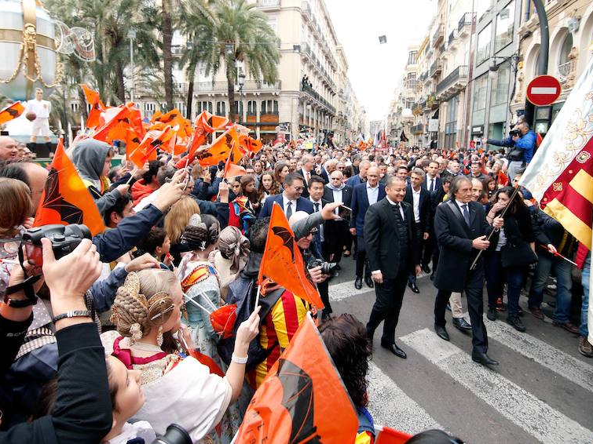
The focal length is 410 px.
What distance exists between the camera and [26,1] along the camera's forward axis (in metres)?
12.5

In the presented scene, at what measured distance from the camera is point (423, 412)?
139 inches

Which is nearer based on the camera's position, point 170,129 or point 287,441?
point 287,441

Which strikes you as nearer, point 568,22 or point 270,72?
point 568,22

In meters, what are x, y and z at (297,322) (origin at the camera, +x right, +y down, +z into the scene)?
(0.01, 0.61, 2.48)

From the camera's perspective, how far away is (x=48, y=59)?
1351 centimetres

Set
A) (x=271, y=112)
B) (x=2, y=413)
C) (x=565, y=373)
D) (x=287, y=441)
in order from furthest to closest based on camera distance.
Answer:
(x=271, y=112)
(x=565, y=373)
(x=2, y=413)
(x=287, y=441)

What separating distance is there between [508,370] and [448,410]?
42.7 inches

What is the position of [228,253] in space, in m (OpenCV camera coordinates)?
(-0.52, 0.25, 3.17)

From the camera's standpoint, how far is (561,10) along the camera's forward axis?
50.8 ft

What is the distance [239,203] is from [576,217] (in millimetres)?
4222

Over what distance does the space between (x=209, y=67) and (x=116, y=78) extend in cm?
565

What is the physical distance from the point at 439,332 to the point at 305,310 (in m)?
3.00

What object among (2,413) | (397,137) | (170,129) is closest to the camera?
(2,413)

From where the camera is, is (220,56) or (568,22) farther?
(220,56)

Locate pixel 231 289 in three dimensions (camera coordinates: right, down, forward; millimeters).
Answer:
(-434, 449, 2741)

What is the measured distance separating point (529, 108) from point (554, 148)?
4.83 m

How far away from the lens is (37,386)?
1.76 metres

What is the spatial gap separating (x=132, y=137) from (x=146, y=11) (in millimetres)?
18205

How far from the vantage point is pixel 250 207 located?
6373 mm

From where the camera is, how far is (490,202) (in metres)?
6.17

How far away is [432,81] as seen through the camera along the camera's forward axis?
5226cm

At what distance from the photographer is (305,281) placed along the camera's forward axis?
96.6 inches
